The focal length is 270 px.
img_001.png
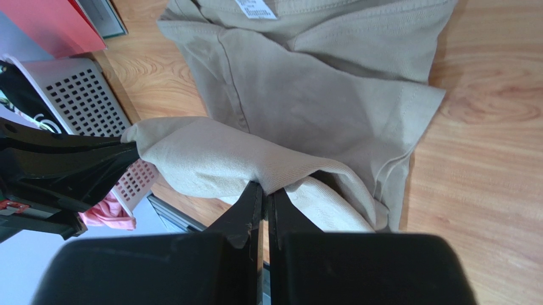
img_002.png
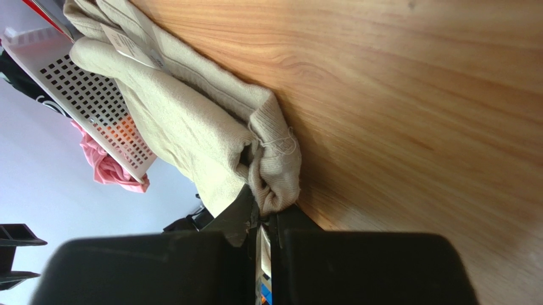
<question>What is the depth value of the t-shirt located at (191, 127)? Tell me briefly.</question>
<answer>129 mm, roughly.</answer>
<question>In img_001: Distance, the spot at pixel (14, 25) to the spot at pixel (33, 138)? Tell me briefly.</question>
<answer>About 551 mm apart.</answer>
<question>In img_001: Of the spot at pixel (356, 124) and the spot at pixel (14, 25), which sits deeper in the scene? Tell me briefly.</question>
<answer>The spot at pixel (14, 25) is further.</answer>
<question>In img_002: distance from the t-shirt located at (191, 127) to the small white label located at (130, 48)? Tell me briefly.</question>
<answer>I get 70 mm.</answer>
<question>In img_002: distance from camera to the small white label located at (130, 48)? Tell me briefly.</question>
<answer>Maybe 156 mm.</answer>
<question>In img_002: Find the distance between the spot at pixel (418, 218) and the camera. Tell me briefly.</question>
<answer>It's about 75 mm away.</answer>
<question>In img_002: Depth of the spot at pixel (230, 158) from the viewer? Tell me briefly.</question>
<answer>Looks like 107 mm.</answer>
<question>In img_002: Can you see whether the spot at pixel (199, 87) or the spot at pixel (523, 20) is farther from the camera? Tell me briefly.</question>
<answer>The spot at pixel (199, 87), I'd say.</answer>
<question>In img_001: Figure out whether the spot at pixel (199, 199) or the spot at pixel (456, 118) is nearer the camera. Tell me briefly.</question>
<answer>Should be the spot at pixel (456, 118).</answer>
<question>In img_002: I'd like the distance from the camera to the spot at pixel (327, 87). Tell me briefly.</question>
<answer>About 69 mm.</answer>
